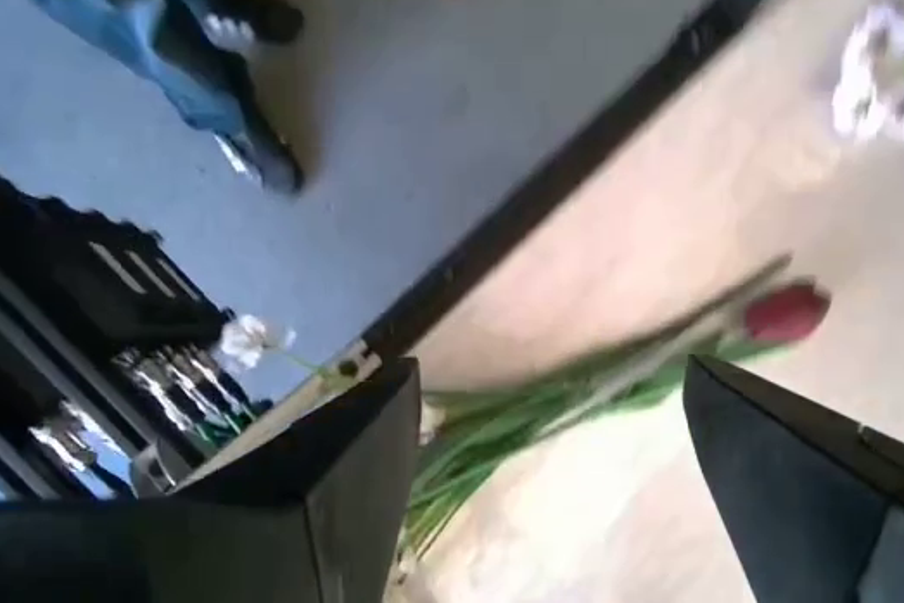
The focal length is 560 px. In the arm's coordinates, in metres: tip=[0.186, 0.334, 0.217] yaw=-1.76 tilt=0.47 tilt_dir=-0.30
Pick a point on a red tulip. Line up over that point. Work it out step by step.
Red tulip: at (783, 315)
Where the gripper would land: (491, 358)
Offset right in the picture ≈ 0.165 m
Offset up in the picture ≈ 0.025 m
Picture right, in the arm's axes = (cos(yaw), sin(yaw)) = (cos(-1.76), sin(-1.76)) = (-0.188, -0.982)
Picture up, in the arm's axes = (-sin(yaw), cos(yaw)) = (0.982, -0.188)
Move = offset right × picture right + offset up × picture up = 0.165 × (-0.188, -0.982) + 0.025 × (0.982, -0.188) = (-0.006, -0.167) m
Goal = tip + move = (0.186, 0.334) + (-0.006, -0.167) = (0.180, 0.167) m
Length of the move = √((-0.006)² + (-0.167)²) = 0.167 m
Lined up before moving (within 0.02 m)? 0.167 ≥ 0.02, so no
